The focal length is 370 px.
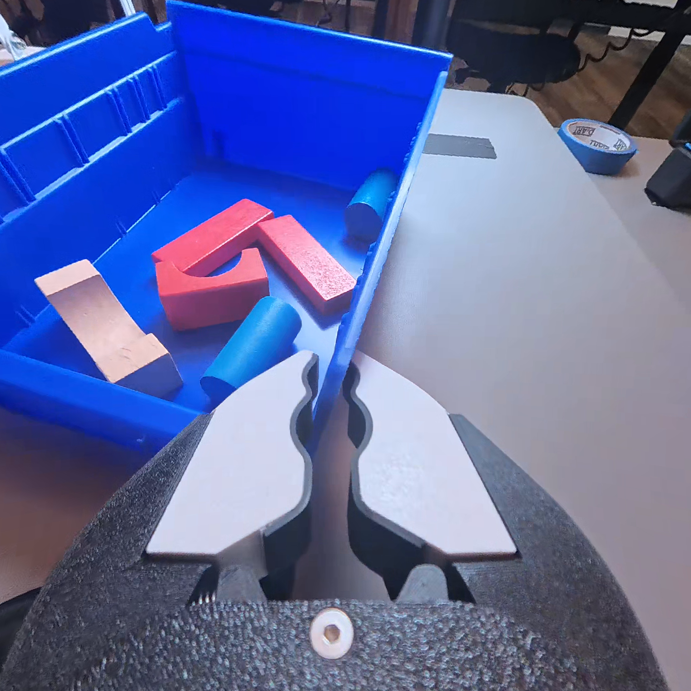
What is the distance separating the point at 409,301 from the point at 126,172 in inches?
8.61

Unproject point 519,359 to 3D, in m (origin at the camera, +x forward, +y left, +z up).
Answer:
(0.242, -0.112, -0.011)

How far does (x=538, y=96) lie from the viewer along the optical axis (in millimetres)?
2722

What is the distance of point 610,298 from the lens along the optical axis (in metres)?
0.290

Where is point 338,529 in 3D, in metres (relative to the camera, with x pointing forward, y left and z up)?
(0.164, 0.004, -0.087)

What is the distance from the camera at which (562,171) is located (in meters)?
0.415

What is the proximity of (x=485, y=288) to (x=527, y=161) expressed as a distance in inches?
8.79

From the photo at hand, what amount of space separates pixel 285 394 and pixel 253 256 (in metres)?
0.147

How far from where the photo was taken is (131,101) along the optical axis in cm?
26.2

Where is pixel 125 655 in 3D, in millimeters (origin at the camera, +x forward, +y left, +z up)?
(43, 29, -41)

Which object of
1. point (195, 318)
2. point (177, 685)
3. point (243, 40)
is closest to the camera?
point (177, 685)

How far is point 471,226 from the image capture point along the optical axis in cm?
33.3

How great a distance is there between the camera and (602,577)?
0.190 feet

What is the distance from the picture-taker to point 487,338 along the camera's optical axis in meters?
0.250

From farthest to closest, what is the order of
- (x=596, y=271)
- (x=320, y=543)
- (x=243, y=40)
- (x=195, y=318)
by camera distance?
(x=596, y=271), (x=243, y=40), (x=195, y=318), (x=320, y=543)

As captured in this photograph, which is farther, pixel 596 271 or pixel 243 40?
pixel 596 271

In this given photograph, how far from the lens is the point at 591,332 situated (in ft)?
0.868

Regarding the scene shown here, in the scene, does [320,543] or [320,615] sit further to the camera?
[320,543]

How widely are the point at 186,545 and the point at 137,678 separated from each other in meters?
0.021

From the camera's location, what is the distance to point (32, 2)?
6.115 feet

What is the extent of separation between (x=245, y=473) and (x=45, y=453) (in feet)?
0.528

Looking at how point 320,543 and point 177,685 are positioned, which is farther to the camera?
point 320,543

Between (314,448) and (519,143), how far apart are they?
1.516 ft
